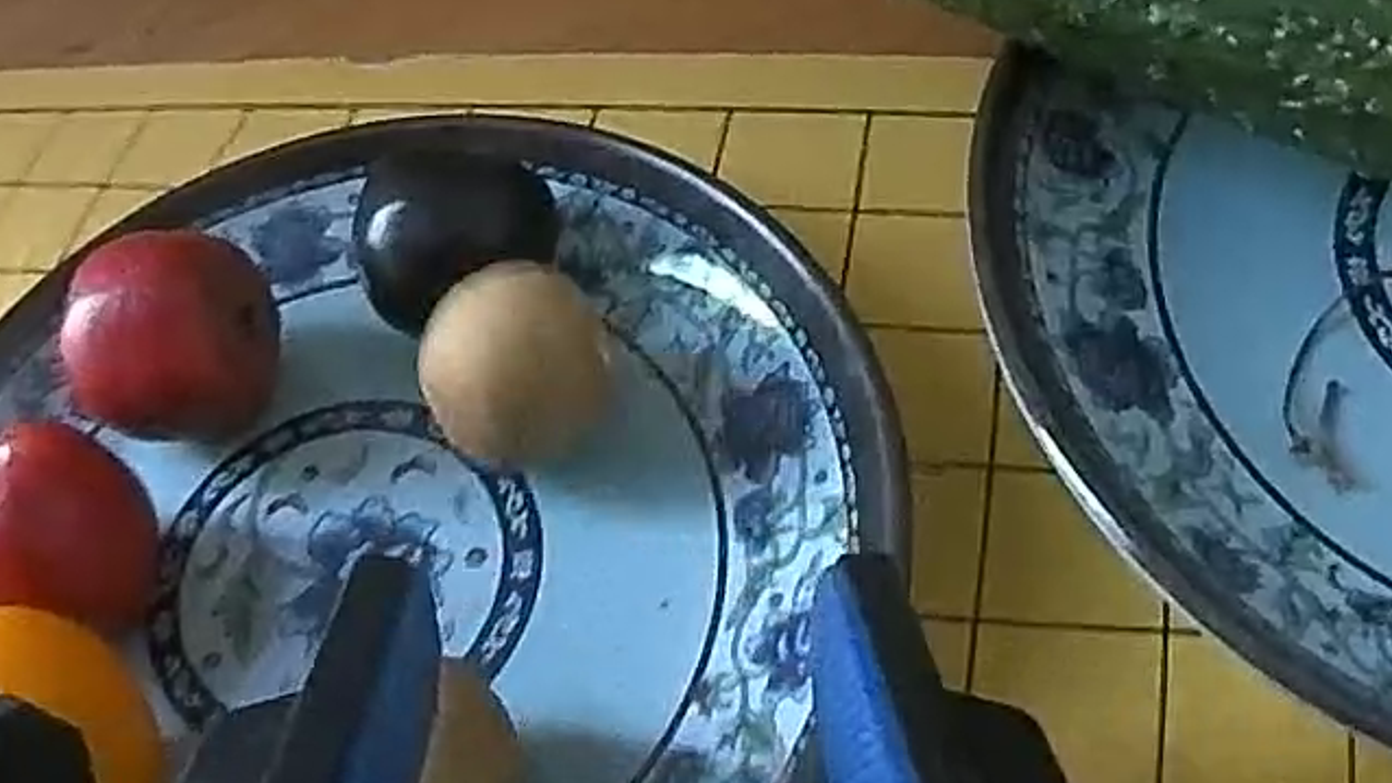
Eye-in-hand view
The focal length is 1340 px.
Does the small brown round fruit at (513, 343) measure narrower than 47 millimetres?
yep
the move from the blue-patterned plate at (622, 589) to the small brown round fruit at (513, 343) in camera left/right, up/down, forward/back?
left: 14 millimetres, then up: 30 millimetres, then forward: 5 millimetres
